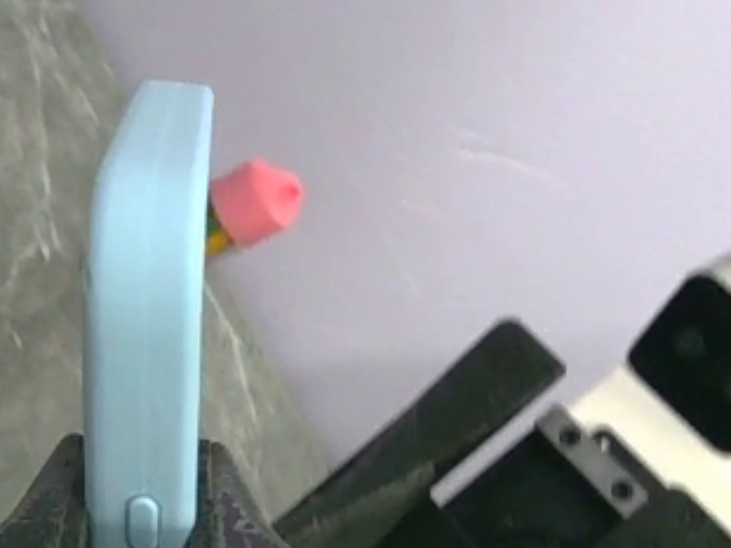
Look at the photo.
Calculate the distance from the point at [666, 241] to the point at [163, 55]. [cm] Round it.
around 39 cm
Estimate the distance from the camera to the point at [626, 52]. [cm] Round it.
around 71 cm
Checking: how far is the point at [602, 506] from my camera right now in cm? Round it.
around 29 cm
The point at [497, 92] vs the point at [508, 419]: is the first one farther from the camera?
yes
